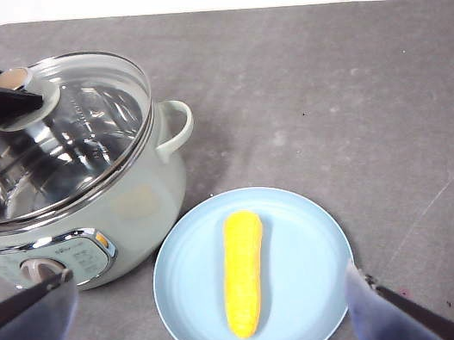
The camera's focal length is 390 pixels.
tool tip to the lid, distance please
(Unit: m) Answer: roughly 0.42 meters
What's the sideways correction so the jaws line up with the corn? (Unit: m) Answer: For the corn: 0.03 meters right.
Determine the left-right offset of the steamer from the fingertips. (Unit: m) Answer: Estimate: 0.07 meters left.
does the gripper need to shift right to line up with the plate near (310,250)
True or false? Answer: True
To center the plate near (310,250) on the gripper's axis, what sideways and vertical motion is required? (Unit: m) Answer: Go 0.10 meters right and 0.12 meters down.
